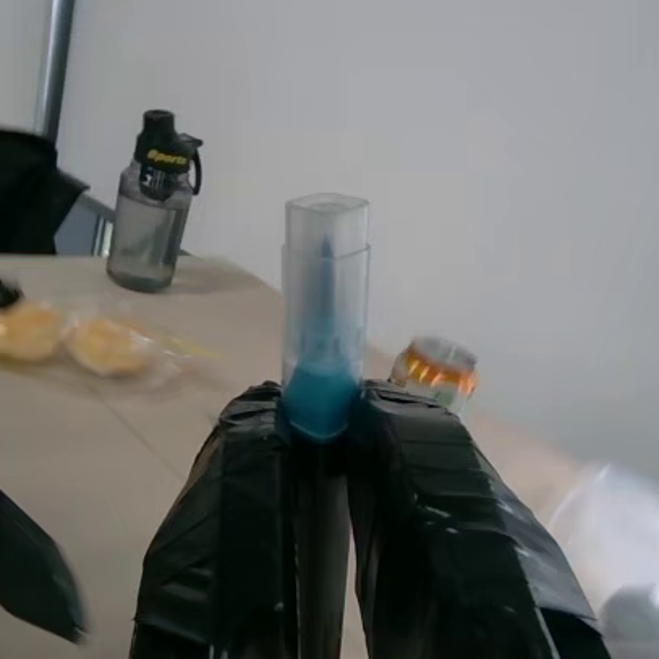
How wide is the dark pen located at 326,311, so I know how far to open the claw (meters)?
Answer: 0.011 m
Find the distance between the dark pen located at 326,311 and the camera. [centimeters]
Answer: 8.3 cm
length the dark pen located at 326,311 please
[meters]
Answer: 0.033 m
